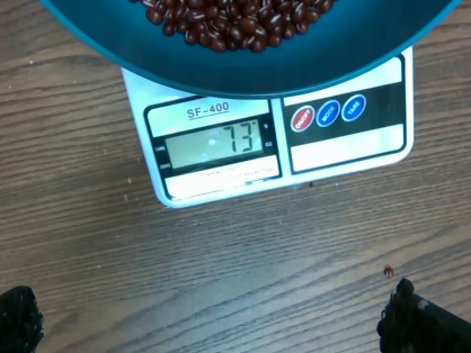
alignment offset from the gripper's centerline to the blue bowl located at (391,8) - 6.7 centimeters right, 7.0 centimeters up
the display located at (219,143) depth from viewpoint - 20.5 centimeters
approach-axis distance from the gripper tips to the blue bowl located at (391,8) - 8.4 centimeters
